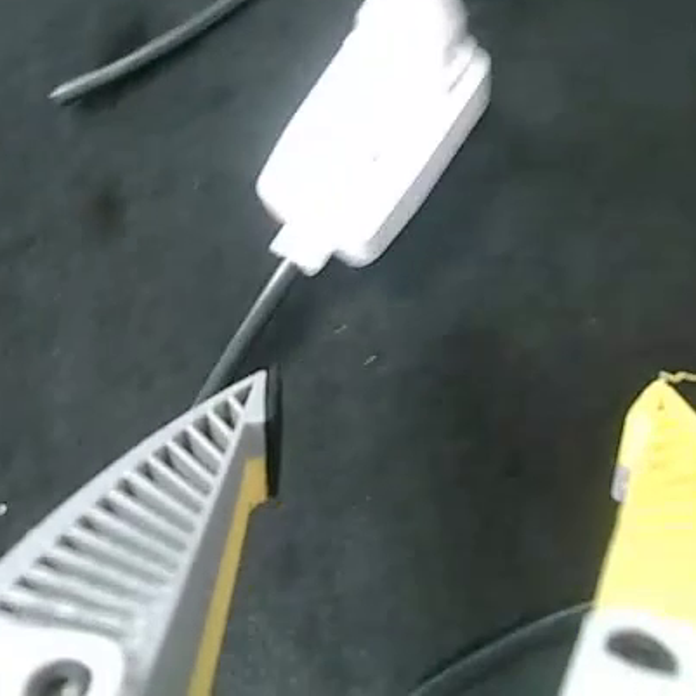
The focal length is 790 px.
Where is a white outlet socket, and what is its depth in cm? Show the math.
Position in the image: (377, 141)
Edge pixels: (330, 64), (469, 131)
Apparent span = sqrt((469 - 330)**2 + (131 - 64)**2) = 154 px
Actual span ~ 3.3 cm
Distance = focal length * actual span / apparent span = 790 * 3.3 / 154 = 16.9 cm
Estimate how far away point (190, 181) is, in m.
0.190
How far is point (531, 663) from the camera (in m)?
0.146
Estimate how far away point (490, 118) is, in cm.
17.7
